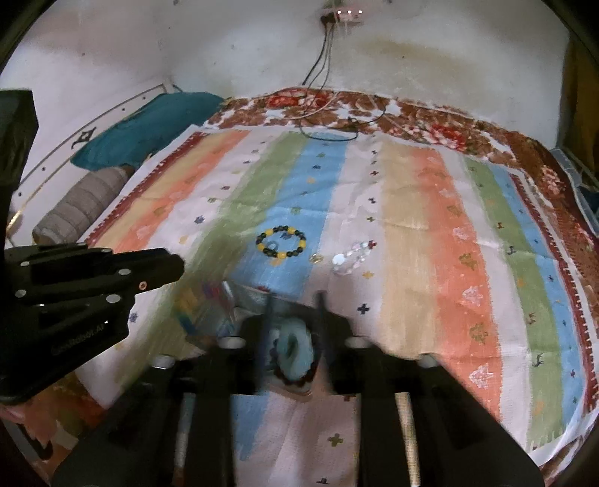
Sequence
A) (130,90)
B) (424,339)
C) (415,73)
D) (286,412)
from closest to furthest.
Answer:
(286,412)
(424,339)
(415,73)
(130,90)

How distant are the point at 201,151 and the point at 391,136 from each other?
623 millimetres

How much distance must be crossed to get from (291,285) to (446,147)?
2.309 ft

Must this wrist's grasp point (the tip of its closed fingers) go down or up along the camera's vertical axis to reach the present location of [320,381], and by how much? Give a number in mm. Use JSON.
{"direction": "down", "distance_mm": 120}

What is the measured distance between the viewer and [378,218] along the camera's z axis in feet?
1.325

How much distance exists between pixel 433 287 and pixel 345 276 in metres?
0.141

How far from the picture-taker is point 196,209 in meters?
0.460

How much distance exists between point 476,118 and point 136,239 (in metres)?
1.287

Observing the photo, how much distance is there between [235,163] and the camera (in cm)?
58.0

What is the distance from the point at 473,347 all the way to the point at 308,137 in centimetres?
67.5

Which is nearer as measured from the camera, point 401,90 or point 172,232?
point 172,232

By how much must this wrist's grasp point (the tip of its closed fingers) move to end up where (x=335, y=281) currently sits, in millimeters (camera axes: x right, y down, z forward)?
(52, 16, 197)

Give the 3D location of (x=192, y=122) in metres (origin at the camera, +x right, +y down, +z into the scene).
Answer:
(-0.446, -0.512, 0.792)

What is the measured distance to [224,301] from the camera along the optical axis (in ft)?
0.959

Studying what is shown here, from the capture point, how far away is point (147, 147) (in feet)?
2.086

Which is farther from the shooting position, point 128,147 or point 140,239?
point 128,147

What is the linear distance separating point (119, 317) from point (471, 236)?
1.676ft

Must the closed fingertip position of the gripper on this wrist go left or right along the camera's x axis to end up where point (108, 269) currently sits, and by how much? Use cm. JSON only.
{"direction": "left", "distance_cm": 11.3}

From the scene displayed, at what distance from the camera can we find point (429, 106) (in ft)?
2.351

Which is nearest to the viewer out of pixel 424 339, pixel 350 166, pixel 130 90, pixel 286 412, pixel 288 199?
pixel 286 412

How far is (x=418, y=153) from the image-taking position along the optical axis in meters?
0.585

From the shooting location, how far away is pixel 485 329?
9.57 inches

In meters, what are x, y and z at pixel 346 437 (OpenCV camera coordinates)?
(0.051, 0.204, 0.177)

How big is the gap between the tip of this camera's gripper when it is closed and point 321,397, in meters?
0.162

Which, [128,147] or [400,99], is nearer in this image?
[128,147]

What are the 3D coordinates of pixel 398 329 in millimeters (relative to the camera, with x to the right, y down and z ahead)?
(129, 110, 266)

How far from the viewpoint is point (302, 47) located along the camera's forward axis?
71.3 centimetres
